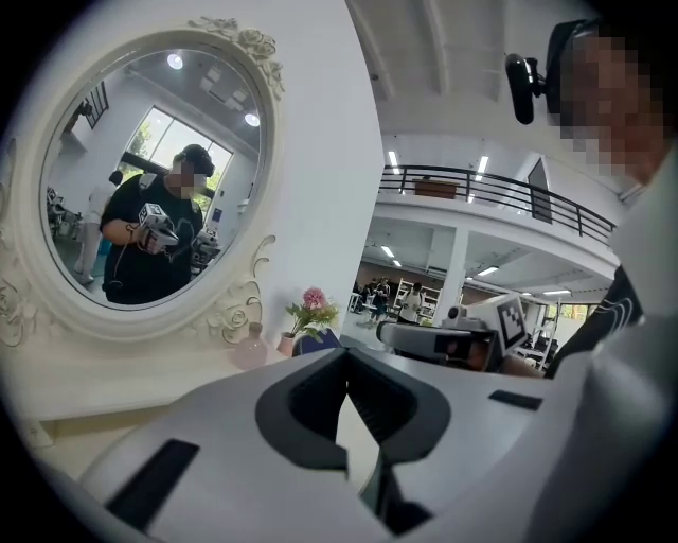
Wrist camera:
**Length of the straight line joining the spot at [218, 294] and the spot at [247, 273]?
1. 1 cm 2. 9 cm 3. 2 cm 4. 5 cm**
2

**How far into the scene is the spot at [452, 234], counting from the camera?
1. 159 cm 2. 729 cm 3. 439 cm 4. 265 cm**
4

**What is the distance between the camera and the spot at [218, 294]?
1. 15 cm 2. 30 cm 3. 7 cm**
2

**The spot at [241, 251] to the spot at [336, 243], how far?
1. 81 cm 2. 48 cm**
2

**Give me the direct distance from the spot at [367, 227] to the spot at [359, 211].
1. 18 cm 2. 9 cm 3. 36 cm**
1

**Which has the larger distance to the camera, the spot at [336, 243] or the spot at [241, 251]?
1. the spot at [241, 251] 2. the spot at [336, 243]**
2

